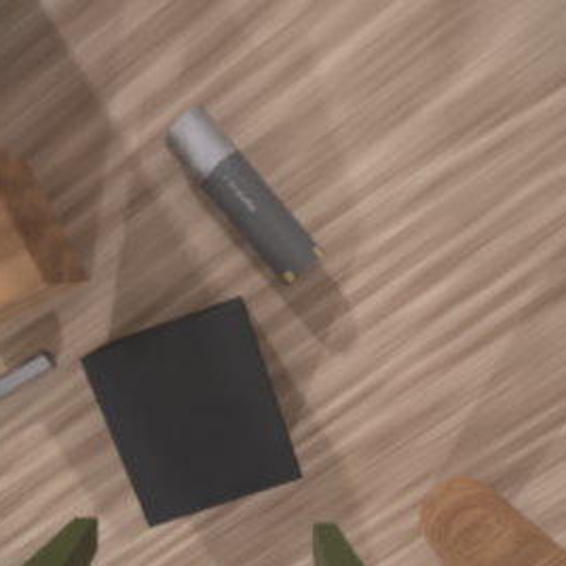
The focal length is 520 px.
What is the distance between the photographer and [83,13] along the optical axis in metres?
0.191

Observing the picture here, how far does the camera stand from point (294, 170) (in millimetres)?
199

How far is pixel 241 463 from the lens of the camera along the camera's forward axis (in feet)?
0.526

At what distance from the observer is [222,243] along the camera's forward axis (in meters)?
0.197

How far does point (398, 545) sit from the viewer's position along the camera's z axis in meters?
0.207

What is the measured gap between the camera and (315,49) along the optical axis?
7.85 inches

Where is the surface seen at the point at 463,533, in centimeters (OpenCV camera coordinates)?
(6.3, 9.0, 17.5)

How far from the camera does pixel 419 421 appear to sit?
0.678ft

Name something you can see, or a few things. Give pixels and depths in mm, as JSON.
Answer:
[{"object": "cylinder", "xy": [501, 558], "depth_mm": 156}, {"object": "box", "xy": [193, 412], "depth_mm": 159}, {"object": "battery", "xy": [241, 195], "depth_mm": 179}]

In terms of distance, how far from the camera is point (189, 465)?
159mm

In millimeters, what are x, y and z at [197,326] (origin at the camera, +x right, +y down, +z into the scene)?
(-27, 15, 158)
